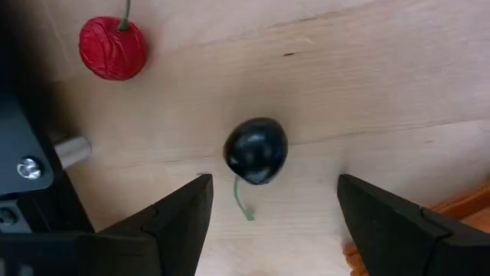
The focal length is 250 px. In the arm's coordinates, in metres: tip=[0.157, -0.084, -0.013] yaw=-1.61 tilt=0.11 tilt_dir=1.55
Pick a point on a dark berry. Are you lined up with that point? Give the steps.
Dark berry: pixel (256, 150)
Going straight down, the gripper lands at: (270, 177)
Offset right in the picture ≈ -0.005 m
Offset up in the picture ≈ 0.020 m
Picture right, in the arm's axes = (cos(yaw), sin(yaw)) = (cos(-1.61), sin(-1.61)) = (-0.039, -0.999)
Picture up, in the arm's axes = (-sin(yaw), cos(yaw)) = (0.999, -0.039)
Move = offset right * picture right + offset up * picture up = -0.005 * (-0.039, -0.999) + 0.020 * (0.999, -0.039) = (0.020, 0.004) m
Target = tip + move = (0.157, -0.084) + (0.020, 0.004) = (0.177, -0.080) m
Length of the move = sqrt(0.020^2 + 0.004^2) = 0.02040 m
Lined up (within 0.02 m)? 0.02040 >= 0.02, so no
